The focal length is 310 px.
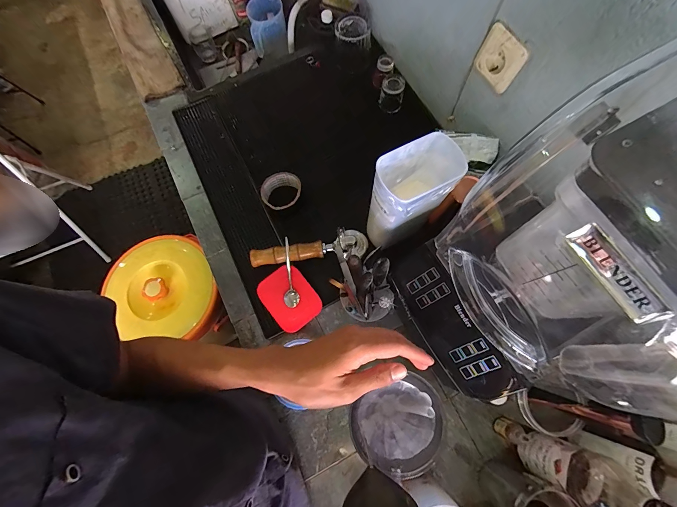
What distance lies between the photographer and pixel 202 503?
28.8 cm

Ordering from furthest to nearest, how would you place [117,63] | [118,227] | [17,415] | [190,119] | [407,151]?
1. [117,63]
2. [118,227]
3. [190,119]
4. [407,151]
5. [17,415]

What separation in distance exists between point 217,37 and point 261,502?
130.8 centimetres

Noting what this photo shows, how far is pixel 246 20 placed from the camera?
1084mm

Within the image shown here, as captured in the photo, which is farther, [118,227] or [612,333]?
[118,227]

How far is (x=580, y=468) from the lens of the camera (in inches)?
15.37

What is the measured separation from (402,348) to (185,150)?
67.2 cm

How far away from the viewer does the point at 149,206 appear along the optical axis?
1.716 meters

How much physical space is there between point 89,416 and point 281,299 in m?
0.346

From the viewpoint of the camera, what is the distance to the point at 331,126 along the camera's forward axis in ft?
3.301

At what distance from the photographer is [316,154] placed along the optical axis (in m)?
1.006

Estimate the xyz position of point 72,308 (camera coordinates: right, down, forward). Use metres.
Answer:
(-0.286, 0.059, 0.331)

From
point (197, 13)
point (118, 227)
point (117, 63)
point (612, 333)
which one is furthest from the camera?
point (117, 63)

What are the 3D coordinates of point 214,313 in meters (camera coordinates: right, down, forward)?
(-0.308, 0.148, 0.763)

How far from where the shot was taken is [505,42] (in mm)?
475

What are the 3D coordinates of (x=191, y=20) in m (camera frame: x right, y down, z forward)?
(-0.482, -0.761, 1.006)

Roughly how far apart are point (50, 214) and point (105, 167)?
0.591m

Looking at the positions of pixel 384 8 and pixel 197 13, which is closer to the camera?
pixel 384 8

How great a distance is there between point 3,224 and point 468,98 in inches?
70.00

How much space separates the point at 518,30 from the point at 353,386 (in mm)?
555

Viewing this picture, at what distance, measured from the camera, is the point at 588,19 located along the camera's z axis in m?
0.377

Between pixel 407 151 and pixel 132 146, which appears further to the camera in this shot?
pixel 132 146

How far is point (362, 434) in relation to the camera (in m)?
0.372
